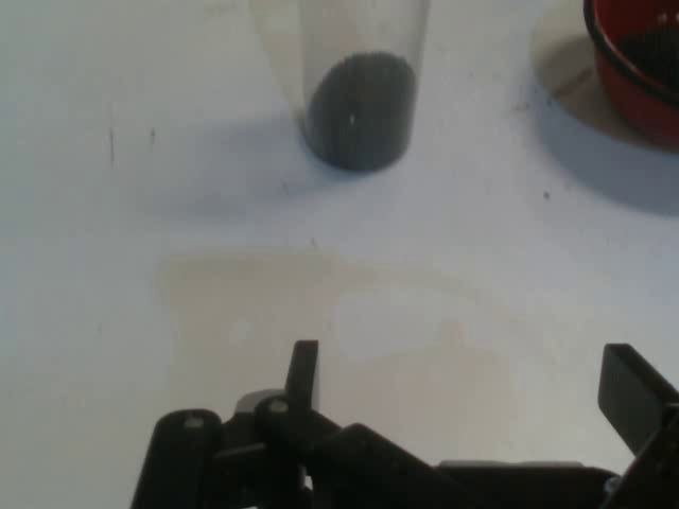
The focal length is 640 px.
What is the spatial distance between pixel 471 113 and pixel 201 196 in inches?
6.70

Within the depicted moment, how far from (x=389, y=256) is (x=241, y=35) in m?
0.193

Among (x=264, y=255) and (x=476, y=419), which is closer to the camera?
(x=476, y=419)

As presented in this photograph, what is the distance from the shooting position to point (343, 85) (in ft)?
1.051

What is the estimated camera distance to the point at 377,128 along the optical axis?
340 mm

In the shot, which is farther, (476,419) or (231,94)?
(231,94)

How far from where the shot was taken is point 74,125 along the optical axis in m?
0.376

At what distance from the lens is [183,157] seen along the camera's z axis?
364mm

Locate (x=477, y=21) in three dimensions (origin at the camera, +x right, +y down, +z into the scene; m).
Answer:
(0.092, -0.159, 0.444)

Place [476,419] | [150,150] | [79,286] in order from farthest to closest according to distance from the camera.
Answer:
[150,150] → [79,286] → [476,419]

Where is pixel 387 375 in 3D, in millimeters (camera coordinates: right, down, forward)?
(20, 57, 298)

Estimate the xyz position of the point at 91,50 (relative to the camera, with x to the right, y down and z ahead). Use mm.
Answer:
(-161, -129, 414)

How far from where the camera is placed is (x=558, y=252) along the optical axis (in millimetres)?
339

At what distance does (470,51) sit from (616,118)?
0.335ft

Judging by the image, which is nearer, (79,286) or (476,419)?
(476,419)

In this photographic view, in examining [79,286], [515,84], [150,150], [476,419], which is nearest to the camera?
[476,419]

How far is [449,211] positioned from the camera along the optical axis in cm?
35.1

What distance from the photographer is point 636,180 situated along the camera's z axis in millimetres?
368

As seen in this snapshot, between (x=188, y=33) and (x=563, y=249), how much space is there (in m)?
0.274

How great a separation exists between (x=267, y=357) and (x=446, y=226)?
119 millimetres

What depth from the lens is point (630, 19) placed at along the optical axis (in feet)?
1.333

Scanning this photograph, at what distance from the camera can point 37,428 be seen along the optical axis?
278 millimetres

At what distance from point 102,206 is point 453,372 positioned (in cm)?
20.2
